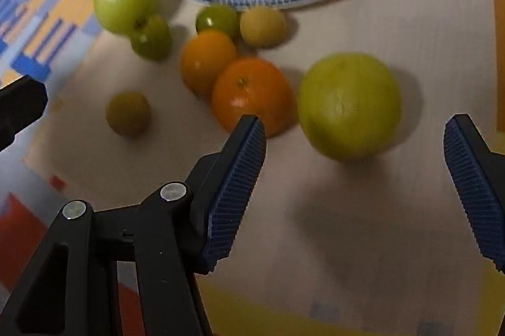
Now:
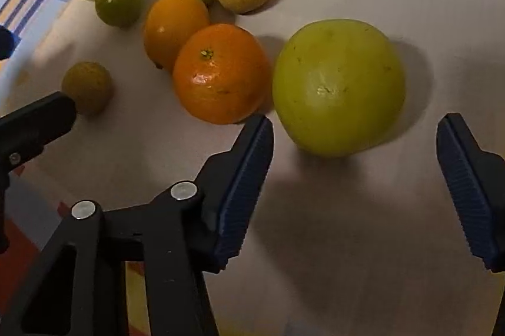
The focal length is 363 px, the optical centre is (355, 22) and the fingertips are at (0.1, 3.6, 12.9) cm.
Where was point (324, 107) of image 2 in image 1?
[341, 120]
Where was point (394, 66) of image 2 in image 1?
[393, 89]
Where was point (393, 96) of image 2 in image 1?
[392, 113]
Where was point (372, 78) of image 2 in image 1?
[377, 98]
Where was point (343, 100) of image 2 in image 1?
[355, 114]
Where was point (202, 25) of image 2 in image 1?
[232, 59]
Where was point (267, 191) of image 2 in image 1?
[293, 192]
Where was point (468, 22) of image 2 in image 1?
[453, 50]
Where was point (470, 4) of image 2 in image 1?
[454, 35]
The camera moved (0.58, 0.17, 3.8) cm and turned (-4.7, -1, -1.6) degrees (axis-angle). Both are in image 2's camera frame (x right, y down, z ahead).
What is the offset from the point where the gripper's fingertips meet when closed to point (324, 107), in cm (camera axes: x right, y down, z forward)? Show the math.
In image 1: (341, 120)
Lens distortion: small
With the camera's turn undone = (341, 120) rotated by (4.7, 1, 1.6) degrees = (345, 88)
Parallax in x = 345 - 324 = 21 px
Pixels from centre = 345 - 355 = -10 px
Depth = (focal length × move right - pixels from centre × move ahead) / parallax = (363 × 0.58 - (-10) × 3.8) / 21 = (210.54 - (-38)) / 21 = 248.54 / 21 = 11.8 cm
Right of the camera = (x - centre x) × depth / focal length = (324 - 355) × 11.8 / 363 = -1.0 cm
Down from the camera = (y - centre y) × depth / focal length = (107 - 22) × 11.8 / 363 = 2.8 cm
Offset = (right, down, depth) - fingertips = (-1.0, 2.8, 11.8) - (0.1, 3.6, 12.9) = (-1.1, -0.8, -1.1) cm
Between the fingers? maybe
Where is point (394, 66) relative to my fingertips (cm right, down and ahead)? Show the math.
In image 1: (393, 89)
Lens distortion: small
With the camera's turn undone = (393, 89) rotated by (4.7, 1, 1.6) degrees = (397, 60)
Parallax in y = 60 - 66 = -6 px, too small to triangulate
Estimated depth ≈ 12.6 cm
Right of the camera = (x - centre x) × depth / focal length = (394 - 355) × 12.6 / 363 = 1.4 cm
Down from the camera = (y - centre y) × depth / focal length = (66 - 22) × 12.6 / 363 = 1.5 cm
Offset = (right, down, depth) - fingertips = (1.4, 1.5, 12.6) - (0.1, 3.6, 12.9) = (1.3, -2.1, -0.3) cm
Between the fingers? no
